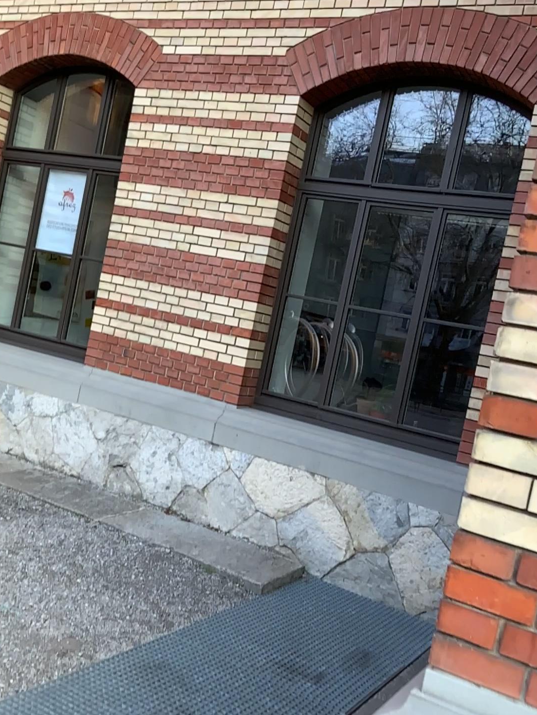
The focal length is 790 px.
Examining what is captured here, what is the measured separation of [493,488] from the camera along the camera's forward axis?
1559 mm

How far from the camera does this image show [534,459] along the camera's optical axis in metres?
1.51

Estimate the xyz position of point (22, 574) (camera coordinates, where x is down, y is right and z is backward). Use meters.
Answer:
(1.18, -1.34, -4.35)

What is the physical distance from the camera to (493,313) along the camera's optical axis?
160 centimetres

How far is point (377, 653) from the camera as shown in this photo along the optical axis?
4239mm

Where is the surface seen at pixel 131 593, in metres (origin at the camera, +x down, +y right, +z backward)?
(1.31, -0.76, -4.41)

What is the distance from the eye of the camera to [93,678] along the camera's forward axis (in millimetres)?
3394

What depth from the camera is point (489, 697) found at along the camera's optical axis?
5.00ft

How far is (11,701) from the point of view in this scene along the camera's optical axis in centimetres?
310

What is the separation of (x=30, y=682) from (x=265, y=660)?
118 cm

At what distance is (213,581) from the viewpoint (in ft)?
15.8

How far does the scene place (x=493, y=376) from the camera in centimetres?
156

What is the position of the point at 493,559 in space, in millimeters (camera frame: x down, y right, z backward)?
(394, 438, -1539)
